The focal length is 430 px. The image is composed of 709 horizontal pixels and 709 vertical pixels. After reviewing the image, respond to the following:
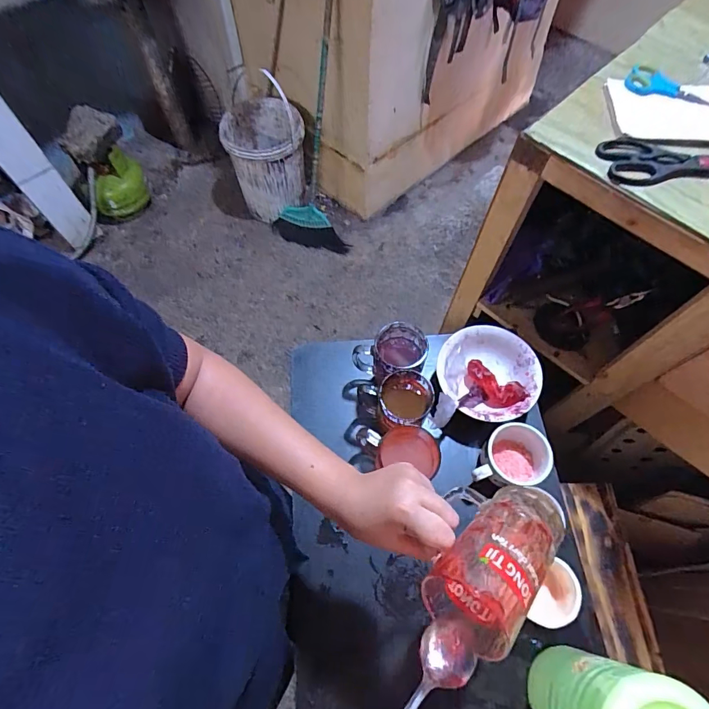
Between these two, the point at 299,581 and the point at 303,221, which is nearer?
the point at 299,581

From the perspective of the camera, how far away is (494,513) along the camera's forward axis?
1.225 ft

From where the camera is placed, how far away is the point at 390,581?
577 mm

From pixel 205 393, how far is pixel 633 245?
26.28 inches

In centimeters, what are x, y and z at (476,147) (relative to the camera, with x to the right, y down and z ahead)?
(54.9, -93.1, 191.8)

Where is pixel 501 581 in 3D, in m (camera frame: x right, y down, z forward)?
(0.110, 0.170, 0.319)

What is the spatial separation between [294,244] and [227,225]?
0.280 m

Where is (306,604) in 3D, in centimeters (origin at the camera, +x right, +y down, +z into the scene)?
(-6.6, 34.4, 58.6)

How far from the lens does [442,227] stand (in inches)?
68.11

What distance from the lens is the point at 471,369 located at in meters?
0.672

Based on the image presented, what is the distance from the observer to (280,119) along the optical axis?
1474 millimetres

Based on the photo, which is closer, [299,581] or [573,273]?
[299,581]

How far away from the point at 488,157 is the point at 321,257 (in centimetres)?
89.3

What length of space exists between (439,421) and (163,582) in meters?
0.421

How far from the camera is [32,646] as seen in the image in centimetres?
18.4

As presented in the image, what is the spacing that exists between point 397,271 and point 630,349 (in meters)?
1.050

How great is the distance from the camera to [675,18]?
0.664m

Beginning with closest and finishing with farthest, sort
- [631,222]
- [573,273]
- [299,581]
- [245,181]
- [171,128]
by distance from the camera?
1. [631,222]
2. [299,581]
3. [573,273]
4. [245,181]
5. [171,128]

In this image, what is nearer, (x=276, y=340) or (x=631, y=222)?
(x=631, y=222)

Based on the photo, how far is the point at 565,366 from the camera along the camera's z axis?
0.755 meters

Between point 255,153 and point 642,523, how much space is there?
1.437 m

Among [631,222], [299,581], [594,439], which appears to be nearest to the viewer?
[631,222]

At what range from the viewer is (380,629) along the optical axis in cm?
55.2
